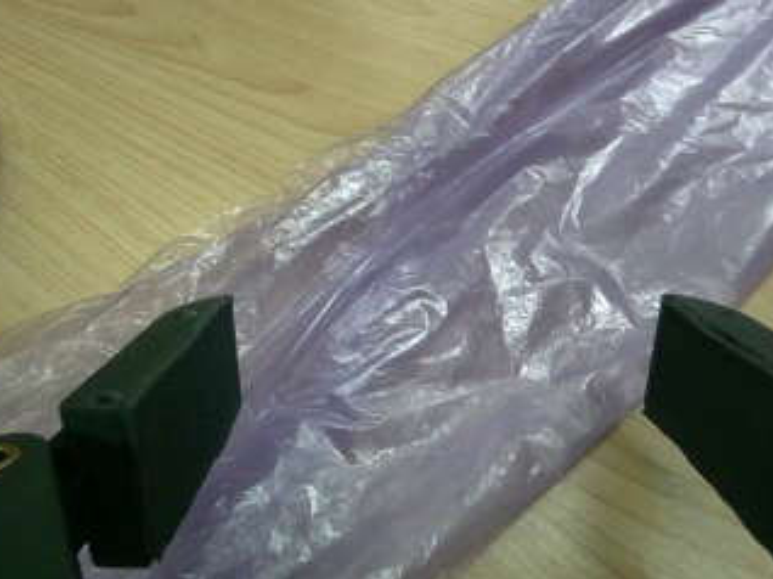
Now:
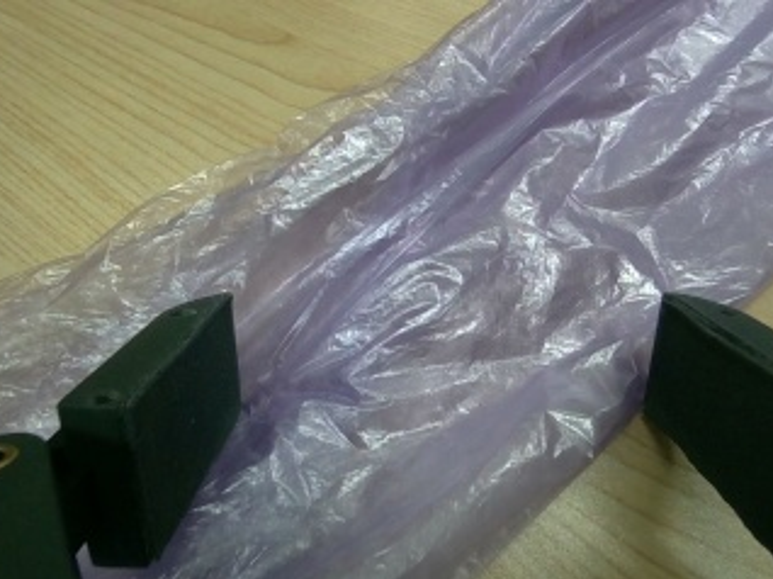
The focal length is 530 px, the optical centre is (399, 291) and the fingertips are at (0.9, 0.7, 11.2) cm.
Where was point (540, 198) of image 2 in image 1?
[520, 232]
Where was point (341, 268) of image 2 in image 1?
[337, 296]
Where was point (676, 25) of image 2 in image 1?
[650, 69]
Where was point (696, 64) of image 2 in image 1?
[668, 105]
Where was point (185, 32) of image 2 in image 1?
[208, 85]
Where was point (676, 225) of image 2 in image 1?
[647, 257]
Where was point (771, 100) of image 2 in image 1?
[737, 139]
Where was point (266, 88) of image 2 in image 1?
[281, 134]
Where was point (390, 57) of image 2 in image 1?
[393, 102]
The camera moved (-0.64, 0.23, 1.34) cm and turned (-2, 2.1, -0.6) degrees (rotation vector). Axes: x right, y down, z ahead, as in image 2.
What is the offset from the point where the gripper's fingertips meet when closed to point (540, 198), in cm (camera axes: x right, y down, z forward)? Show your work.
Match in image 1: (520, 232)
Lens distortion: small
Corrected for the turn = (520, 232) rotated by (2, -2.1, 0.6) degrees = (501, 215)
Disparity in x = 501 - 540 = -39 px
Pixels from centre = 501 - 399 = 102 px
Depth = (focal length * move right - pixels from centre * move ahead) / disparity = (530 * (-0.64) - 102 * 1.34) / (-39) = (-339.2 - 136.68) / (-39) = -475.88 / (-39) = 12.2 cm
Right of the camera = (x - centre x) * depth / focal length = (540 - 399) * 12.2 / 530 = 3.2 cm
Down from the camera = (y - centre y) * depth / focal length = (198 - 291) * 12.2 / 530 = -2.1 cm
From the fingertips = (right, down, depth) - fingertips = (3.2, -2.1, 12.2) - (0.9, 0.7, 11.2) = (2.3, -2.8, 1.0) cm
If I closed now, would that point be between the fingertips? no
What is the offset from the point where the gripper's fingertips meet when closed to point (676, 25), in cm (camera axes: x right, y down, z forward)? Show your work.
Match in image 1: (650, 69)
Lens distortion: small
Corrected for the turn = (650, 69) rotated by (2, -2.1, 0.6) degrees = (633, 53)
Disparity in x = 633 - 676 = -43 px
Pixels from centre = 633 - 399 = 234 px
Depth = (focal length * move right - pixels from centre * move ahead) / disparity = (530 * (-0.64) - 234 * 1.34) / (-43) = (-339.2 - 313.56) / (-43) = -652.76 / (-43) = 15.2 cm
Right of the camera = (x - centre x) * depth / focal length = (676 - 399) * 15.2 / 530 = 7.9 cm
Down from the camera = (y - centre y) * depth / focal length = (25 - 291) * 15.2 / 530 = -7.6 cm
From the fingertips = (right, down, depth) - fingertips = (7.9, -7.6, 15.2) - (0.9, 0.7, 11.2) = (7.0, -8.3, 4.0) cm
If I closed now, would that point be between the fingertips? no
